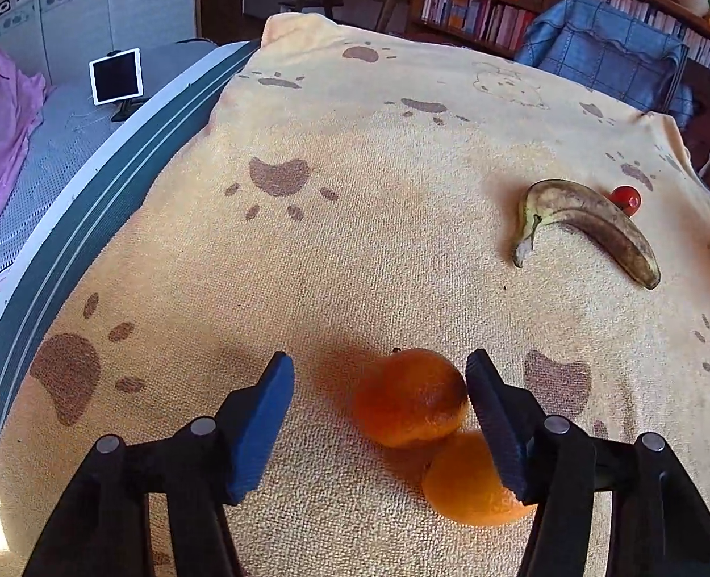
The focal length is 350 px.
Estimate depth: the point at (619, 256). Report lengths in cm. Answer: It's 19.0 cm away.
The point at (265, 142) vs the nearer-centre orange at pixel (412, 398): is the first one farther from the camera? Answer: yes
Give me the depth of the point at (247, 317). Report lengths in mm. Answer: It's roughly 155 mm from the lens.
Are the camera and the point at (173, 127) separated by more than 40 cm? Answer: no
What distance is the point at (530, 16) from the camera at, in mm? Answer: Roughly 1013 mm.
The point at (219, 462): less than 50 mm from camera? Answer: no
